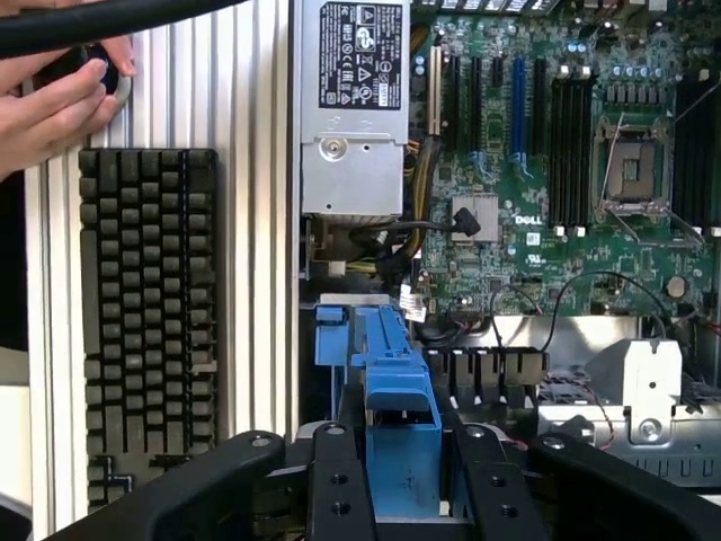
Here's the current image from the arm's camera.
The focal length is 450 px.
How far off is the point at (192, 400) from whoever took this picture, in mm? approximately 415 mm
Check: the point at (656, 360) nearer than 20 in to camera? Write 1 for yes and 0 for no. 1
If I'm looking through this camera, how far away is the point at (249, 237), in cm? approximately 43.7 cm
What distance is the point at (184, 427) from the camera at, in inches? approximately 16.3 in
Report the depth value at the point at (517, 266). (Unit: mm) approximately 434 mm
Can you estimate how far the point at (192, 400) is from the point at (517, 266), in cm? approximately 33.7 cm
